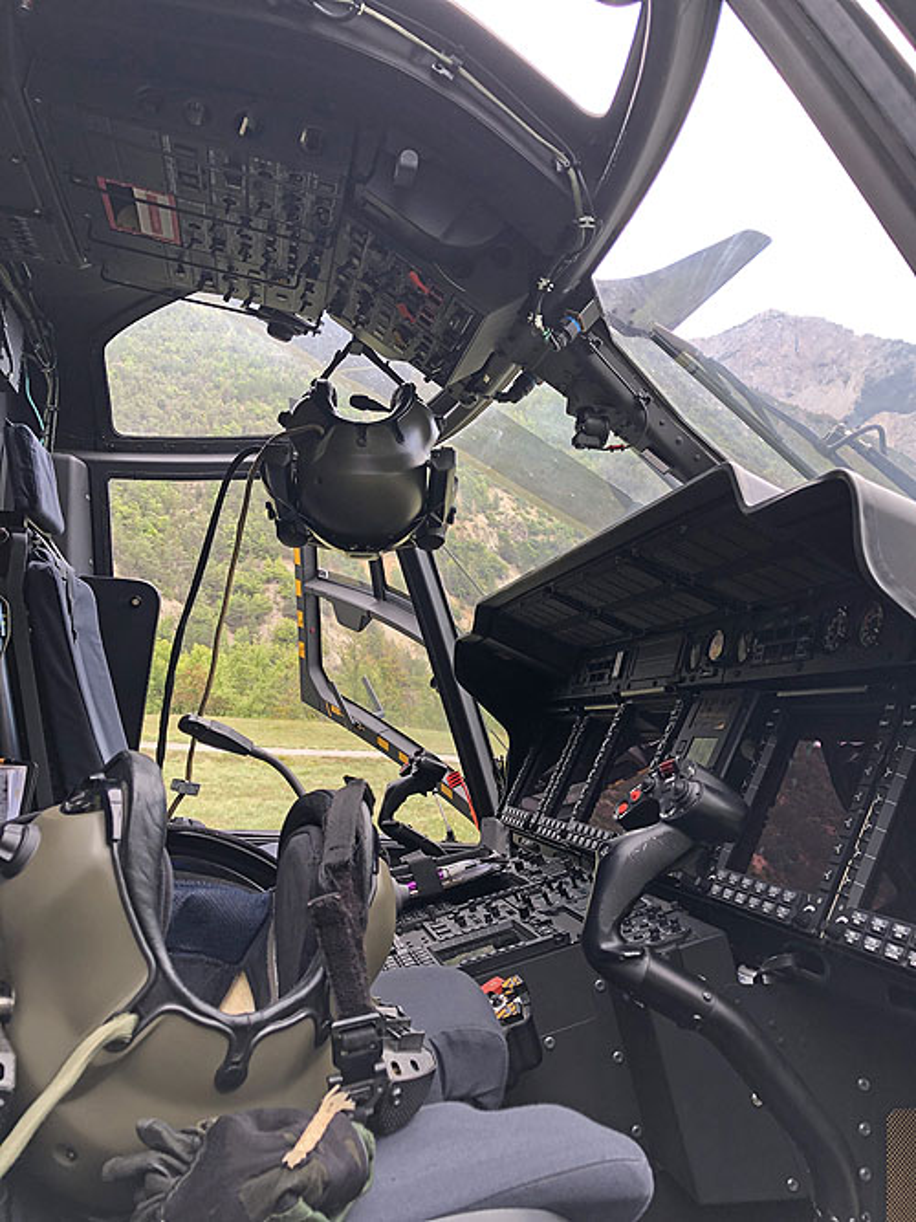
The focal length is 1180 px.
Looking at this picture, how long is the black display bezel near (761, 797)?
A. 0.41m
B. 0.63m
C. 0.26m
C. 0.26m
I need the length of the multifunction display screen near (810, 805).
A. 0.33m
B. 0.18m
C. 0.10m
B. 0.18m
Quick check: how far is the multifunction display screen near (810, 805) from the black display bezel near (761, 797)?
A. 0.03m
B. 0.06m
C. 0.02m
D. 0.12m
B. 0.06m
